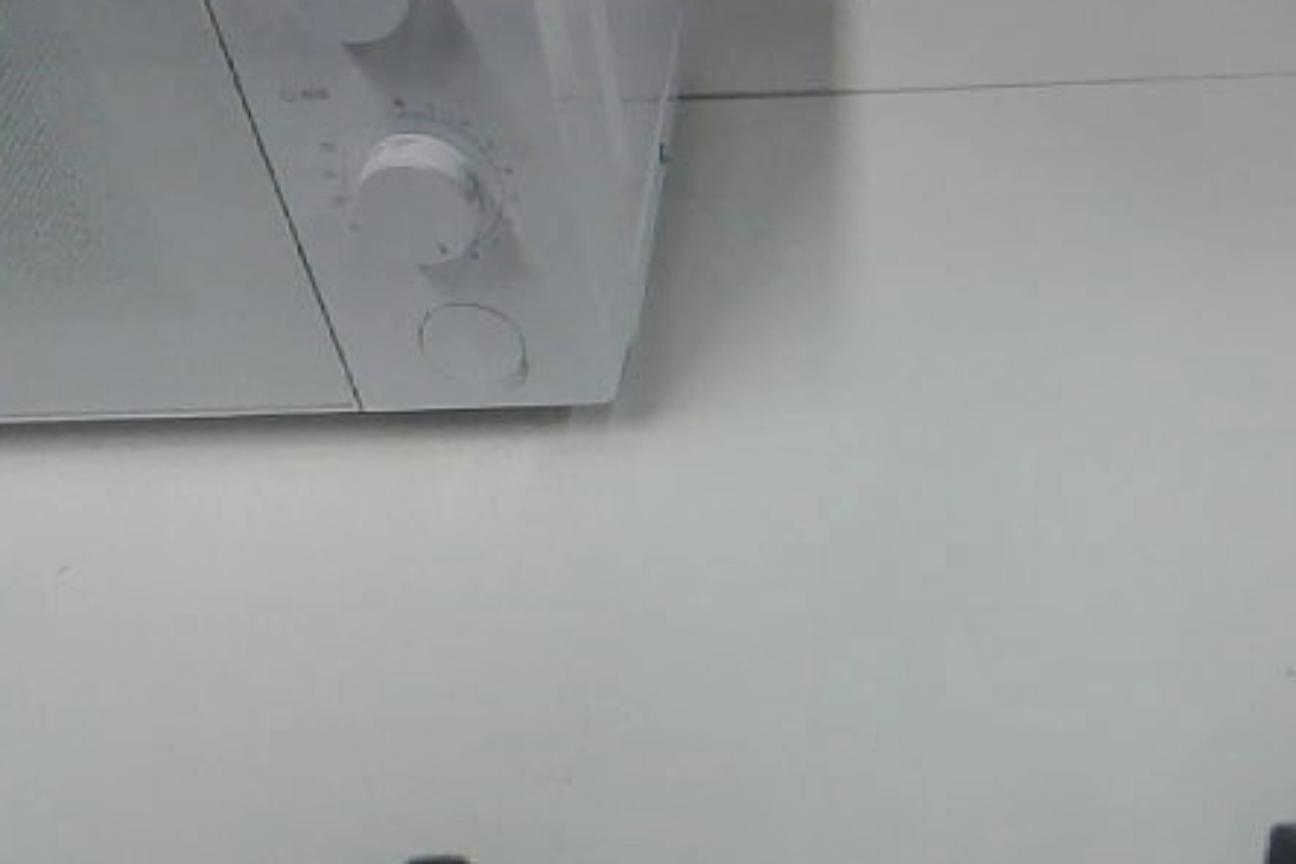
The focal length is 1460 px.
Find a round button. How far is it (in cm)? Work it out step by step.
Pixel: (474, 342)
Opposite edges: (421, 344), (523, 344)
Apparent span = 523 − 421 = 102 px
Actual span ≈ 3.4 cm
Distance from the camera = focal length × actual span / apparent span = 1460 × 3.4 / 102 = 48.7 cm
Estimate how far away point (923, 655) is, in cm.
45.2
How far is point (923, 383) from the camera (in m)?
0.545
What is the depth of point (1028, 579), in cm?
47.6
